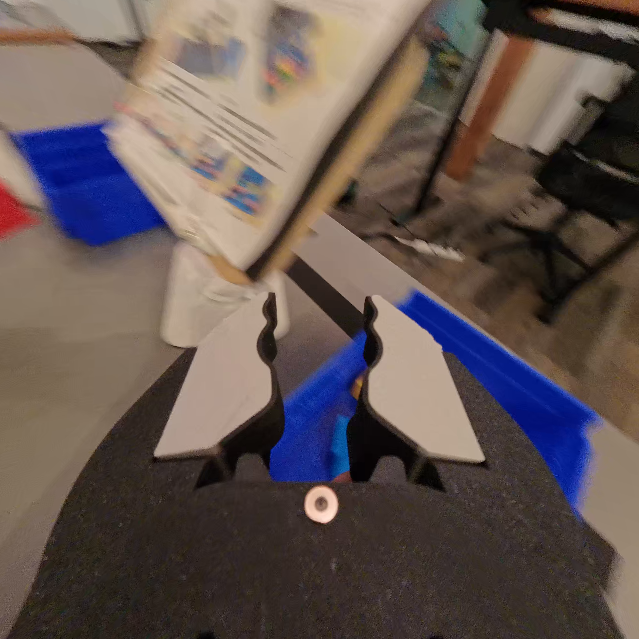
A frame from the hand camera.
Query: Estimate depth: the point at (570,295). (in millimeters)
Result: 1469mm
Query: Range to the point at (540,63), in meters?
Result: 2.547m
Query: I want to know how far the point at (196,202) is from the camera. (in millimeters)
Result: 243mm
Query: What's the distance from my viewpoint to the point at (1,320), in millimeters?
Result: 357mm
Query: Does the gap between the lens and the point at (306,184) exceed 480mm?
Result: no
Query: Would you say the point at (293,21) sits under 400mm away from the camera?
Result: yes
